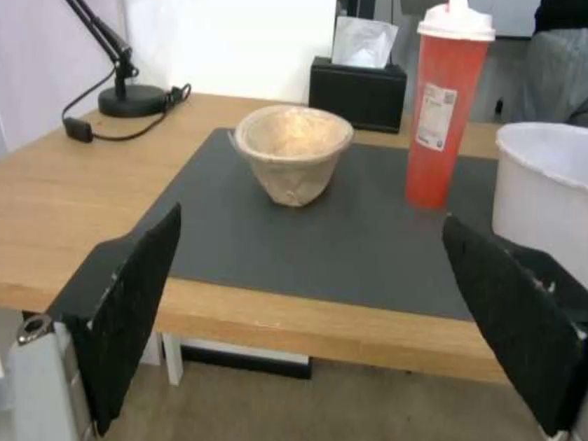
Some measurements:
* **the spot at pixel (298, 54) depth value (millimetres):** 863
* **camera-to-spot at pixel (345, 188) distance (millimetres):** 504
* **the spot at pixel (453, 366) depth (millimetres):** 280
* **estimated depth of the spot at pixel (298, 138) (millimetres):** 536
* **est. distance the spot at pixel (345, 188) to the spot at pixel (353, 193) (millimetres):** 16
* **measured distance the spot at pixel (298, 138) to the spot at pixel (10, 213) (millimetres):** 388
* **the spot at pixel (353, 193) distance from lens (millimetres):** 493
